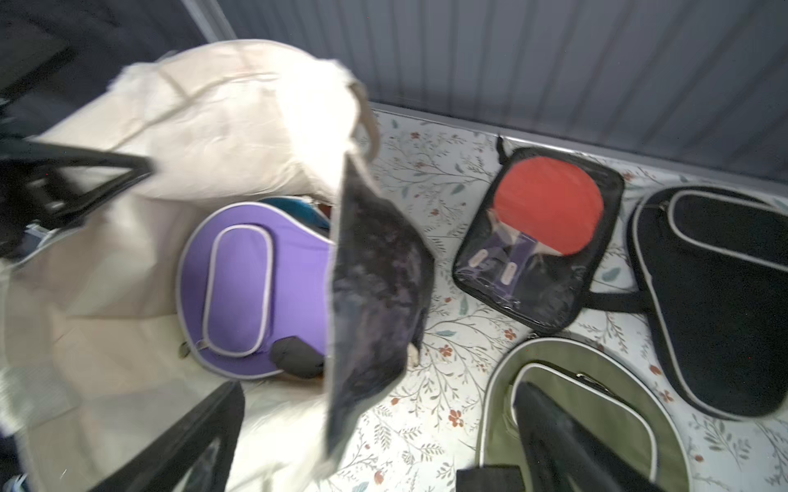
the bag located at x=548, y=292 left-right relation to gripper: Right.
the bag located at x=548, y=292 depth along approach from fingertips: 24.1 centimetres.
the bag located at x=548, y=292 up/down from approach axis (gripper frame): 13.4 centimetres down.
